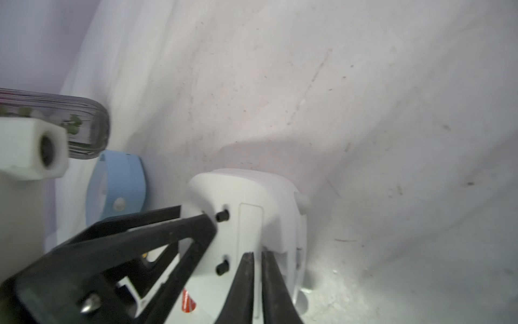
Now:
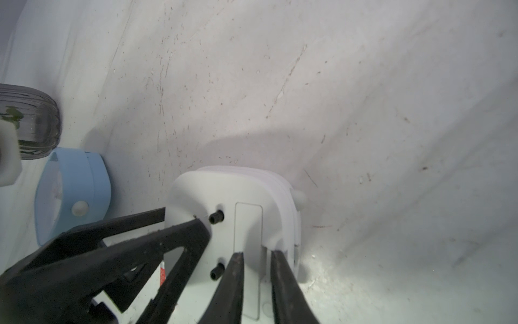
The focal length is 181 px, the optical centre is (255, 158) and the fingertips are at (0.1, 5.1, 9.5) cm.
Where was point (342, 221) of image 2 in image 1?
[368, 237]
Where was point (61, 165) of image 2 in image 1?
[107, 165]
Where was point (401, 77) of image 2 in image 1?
[442, 79]
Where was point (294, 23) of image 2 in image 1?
[319, 28]
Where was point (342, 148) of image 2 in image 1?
[369, 158]
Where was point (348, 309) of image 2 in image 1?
out of view
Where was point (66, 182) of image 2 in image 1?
[110, 180]
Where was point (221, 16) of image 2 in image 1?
[246, 27]
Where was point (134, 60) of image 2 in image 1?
[169, 71]
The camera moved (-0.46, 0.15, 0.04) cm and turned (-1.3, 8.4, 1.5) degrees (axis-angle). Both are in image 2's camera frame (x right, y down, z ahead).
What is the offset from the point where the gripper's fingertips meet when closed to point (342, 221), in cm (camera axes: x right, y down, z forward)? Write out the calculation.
Same point in image 1: (368, 237)
Lens distortion: small
Without the rotation = (368, 237) rotated by (1.3, -8.4, -1.5) degrees = (335, 224)
Parallax in x = 335 - 342 = -7 px, too small to triangulate
Depth ≈ 11.6 cm
Right of the camera ≈ 5.6 cm
Down from the camera ≈ 3.8 cm
From the fingertips = (right, down, depth) - fingertips = (5.6, 3.8, 11.6) - (0.1, 5.1, 9.5) = (5.5, -1.3, 2.1) cm
If I closed now, would that point be between the fingertips? no
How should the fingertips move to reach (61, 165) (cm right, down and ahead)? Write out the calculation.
Same point in image 1: (107, 165)
Lens distortion: small
Without the rotation = (107, 165) rotated by (1.3, -8.4, -1.5) degrees = (57, 166)
Parallax in x = 57 - 61 = -4 px, too small to triangulate
Depth ≈ 18.7 cm
Right of the camera ≈ -20.2 cm
Down from the camera ≈ 0.7 cm
From the fingertips = (right, down, depth) - fingertips = (-20.2, 0.7, 18.7) - (0.1, 5.1, 9.5) = (-20.3, -4.4, 9.2) cm
If I closed now, would that point be between the fingertips? no
